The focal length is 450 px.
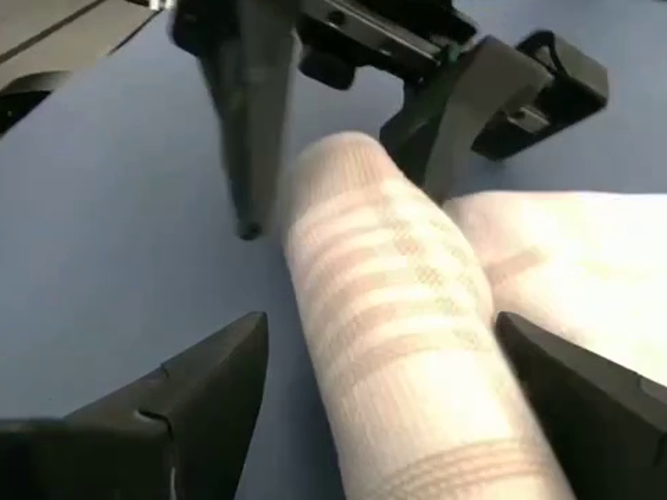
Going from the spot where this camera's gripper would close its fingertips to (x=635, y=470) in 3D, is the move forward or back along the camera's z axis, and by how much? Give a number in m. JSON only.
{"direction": "back", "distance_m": 0.047}

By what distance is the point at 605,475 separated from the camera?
6.7 cm

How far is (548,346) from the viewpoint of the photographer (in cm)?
8.5

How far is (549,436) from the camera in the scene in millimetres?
81

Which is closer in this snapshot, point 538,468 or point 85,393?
point 538,468

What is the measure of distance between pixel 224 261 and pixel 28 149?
99mm

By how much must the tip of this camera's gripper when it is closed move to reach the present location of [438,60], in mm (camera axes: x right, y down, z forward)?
(26, -88, 55)

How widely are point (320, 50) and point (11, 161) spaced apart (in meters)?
0.125

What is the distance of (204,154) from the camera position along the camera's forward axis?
7.22 inches

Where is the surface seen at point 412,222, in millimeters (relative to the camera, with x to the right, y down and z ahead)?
(19, -7, 111)

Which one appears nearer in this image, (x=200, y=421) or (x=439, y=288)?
(x=200, y=421)

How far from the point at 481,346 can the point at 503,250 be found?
0.258 feet

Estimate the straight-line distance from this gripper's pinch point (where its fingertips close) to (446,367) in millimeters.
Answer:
24

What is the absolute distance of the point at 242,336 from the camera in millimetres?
89

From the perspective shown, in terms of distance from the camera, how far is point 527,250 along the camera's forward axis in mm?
161

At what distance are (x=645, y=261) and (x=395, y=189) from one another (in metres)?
0.111

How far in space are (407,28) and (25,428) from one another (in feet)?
0.560

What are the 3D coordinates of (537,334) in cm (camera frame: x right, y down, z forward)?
(4.2, 1.7, 9.2)

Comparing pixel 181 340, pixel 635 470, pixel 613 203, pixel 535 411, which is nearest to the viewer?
pixel 635 470

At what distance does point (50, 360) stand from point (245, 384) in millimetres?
65

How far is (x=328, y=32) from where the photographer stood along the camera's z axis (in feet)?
0.540

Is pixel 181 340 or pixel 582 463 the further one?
pixel 181 340

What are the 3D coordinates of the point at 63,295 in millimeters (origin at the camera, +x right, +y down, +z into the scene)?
(-79, 13, 132)

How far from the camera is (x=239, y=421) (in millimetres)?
85

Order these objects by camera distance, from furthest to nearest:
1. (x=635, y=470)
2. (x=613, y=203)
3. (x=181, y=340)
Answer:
(x=613, y=203)
(x=181, y=340)
(x=635, y=470)

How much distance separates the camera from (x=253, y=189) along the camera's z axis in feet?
0.386

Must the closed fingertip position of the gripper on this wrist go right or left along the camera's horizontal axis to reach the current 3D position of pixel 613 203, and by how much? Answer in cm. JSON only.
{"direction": "right", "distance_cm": 10.1}
